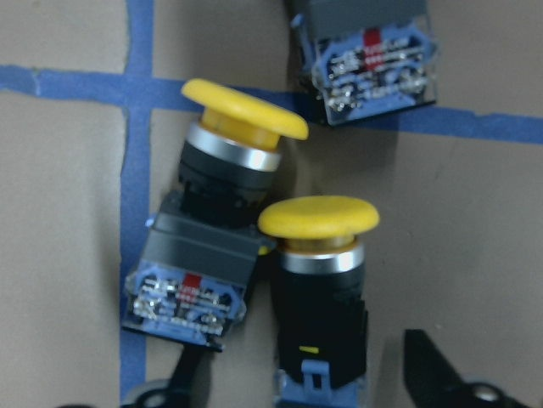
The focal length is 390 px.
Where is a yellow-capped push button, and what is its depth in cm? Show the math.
Position in the image: (242, 118)
Endpoints: (234, 140), (250, 96)
Apparent span = √((250 - 234)² + (140 - 96)²) = 47 px
Real span ≈ 1.5 cm
Distance from the camera = focal length × real span / apparent span = 390 × 1.5 / 47 = 12.4 cm
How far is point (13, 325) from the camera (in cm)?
16.6
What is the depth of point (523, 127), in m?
0.158
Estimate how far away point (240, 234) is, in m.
0.133
